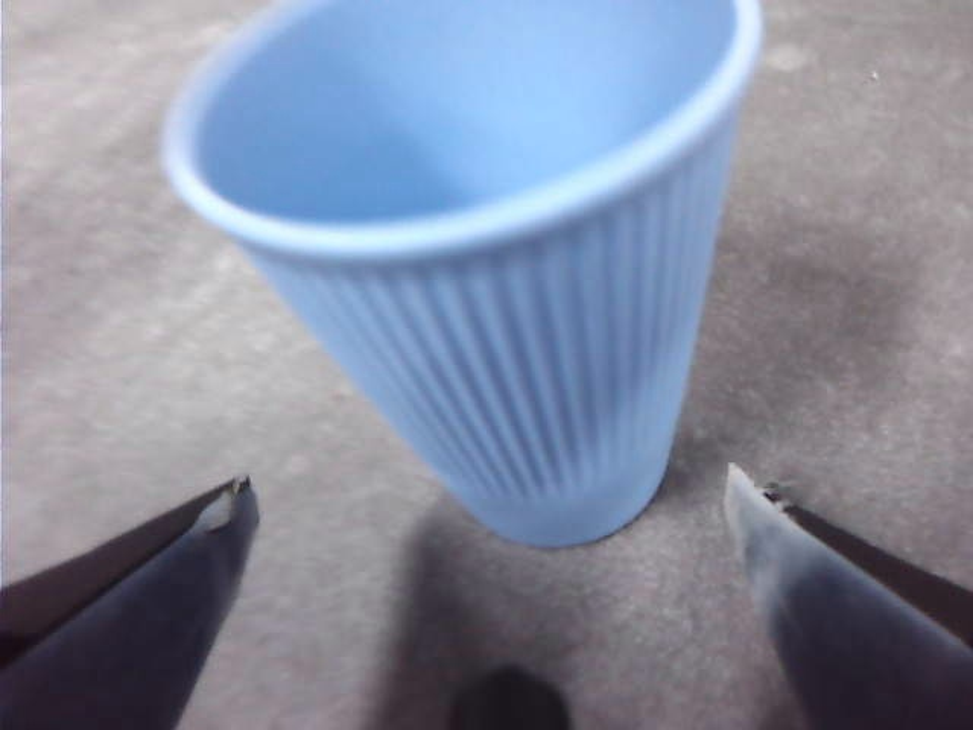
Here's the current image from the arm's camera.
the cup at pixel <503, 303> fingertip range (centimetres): 6
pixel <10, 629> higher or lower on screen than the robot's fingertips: lower
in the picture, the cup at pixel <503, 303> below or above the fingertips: above
